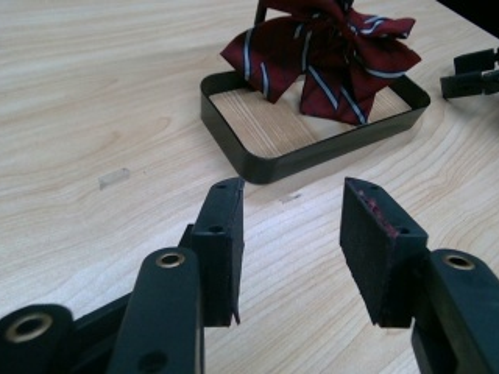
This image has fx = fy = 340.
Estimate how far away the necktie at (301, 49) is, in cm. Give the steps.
Actual size: about 12.3 cm
Opposite edges: (246, 32), (395, 78)
Size in pixels = sqrt((395 - 246)^2 + (78 - 32)^2) = 156 px
Depth = focal length * actual size / size in pixels = 340 * 12.3 / 156 = 26.8 cm
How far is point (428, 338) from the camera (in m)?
0.068
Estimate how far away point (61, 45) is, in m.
0.306
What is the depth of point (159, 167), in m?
0.246
